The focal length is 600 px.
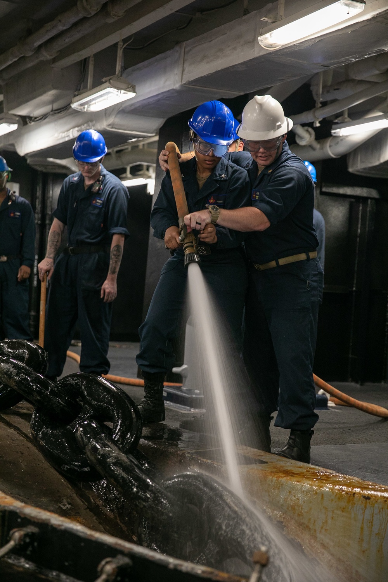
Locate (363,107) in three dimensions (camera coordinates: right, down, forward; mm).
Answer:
(2092, -2259, 7379)

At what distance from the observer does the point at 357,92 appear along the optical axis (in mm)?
5957

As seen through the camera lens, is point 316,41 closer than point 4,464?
No

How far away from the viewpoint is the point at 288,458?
2.81 m

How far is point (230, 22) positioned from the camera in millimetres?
4578

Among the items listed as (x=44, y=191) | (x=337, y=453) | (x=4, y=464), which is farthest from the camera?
(x=44, y=191)

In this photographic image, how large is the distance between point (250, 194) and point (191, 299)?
68 cm

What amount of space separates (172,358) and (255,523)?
5.16ft

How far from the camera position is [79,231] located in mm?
4996

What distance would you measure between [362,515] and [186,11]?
483cm

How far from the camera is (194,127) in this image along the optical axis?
3.27 meters

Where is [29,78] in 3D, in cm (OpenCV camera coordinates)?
(-191, -246, 695)

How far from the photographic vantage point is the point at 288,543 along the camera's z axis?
2.08 metres

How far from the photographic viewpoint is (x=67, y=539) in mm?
1410

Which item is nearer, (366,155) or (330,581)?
(330,581)

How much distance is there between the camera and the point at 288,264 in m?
3.07

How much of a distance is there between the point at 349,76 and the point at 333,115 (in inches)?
66.2

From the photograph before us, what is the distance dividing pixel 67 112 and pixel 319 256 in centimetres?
377

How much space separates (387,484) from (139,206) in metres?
9.34

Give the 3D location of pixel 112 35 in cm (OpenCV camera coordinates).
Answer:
(-71, -225, 526)

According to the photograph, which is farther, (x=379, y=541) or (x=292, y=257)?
(x=292, y=257)

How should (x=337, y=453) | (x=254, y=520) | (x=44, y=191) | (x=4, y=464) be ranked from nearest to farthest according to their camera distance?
(x=254, y=520) → (x=4, y=464) → (x=337, y=453) → (x=44, y=191)

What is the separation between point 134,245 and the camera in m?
11.7
